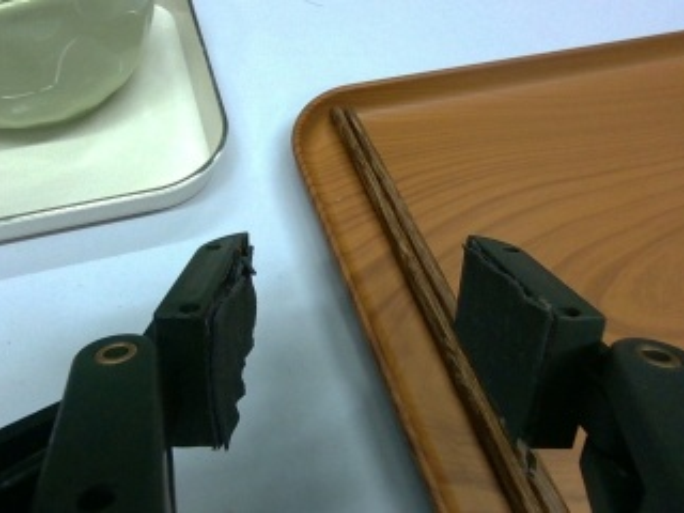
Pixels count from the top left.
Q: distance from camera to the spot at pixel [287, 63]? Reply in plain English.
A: The estimated depth of the spot at pixel [287, 63] from the camera is 22.3 cm.
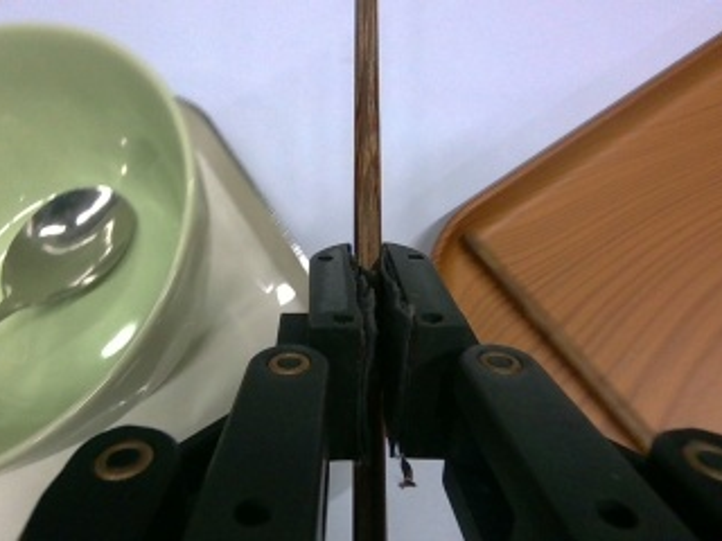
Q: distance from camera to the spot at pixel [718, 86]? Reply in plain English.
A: The estimated depth of the spot at pixel [718, 86] from the camera is 19.0 cm.
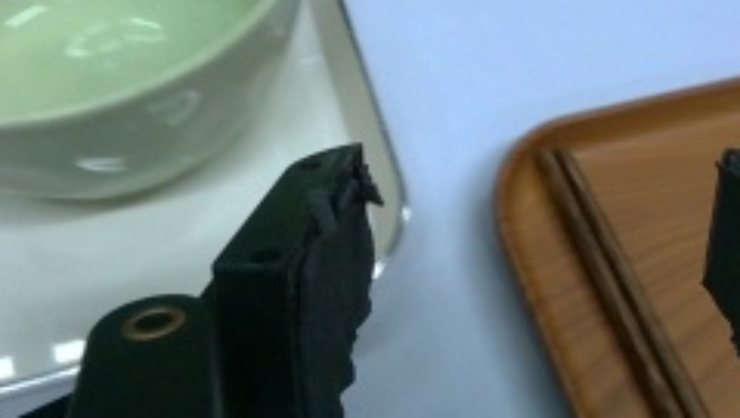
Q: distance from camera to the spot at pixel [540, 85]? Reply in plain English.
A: The estimated depth of the spot at pixel [540, 85] from the camera is 22.3 cm.
